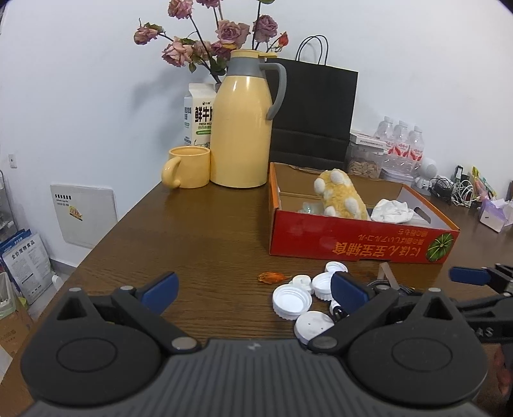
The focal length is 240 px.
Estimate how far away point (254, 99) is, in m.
0.460
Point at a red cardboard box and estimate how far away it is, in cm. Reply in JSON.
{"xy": [353, 247], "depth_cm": 31.2}
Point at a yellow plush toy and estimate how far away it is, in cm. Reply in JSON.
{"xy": [345, 194], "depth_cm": 31.0}
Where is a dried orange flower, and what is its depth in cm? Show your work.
Position in the image: (271, 277)
Edges: (257, 278), (288, 278)
Span in pixels = 288 − 257 = 31 px
Actual span ≈ 3.8 cm
Depth = focal length × actual span ÷ span in pixels = 240 × 3.8 ÷ 31 = 29.4 cm
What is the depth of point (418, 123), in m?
0.662
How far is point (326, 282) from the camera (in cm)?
26.2
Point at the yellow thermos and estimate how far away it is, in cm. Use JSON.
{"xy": [242, 128], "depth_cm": 48.0}
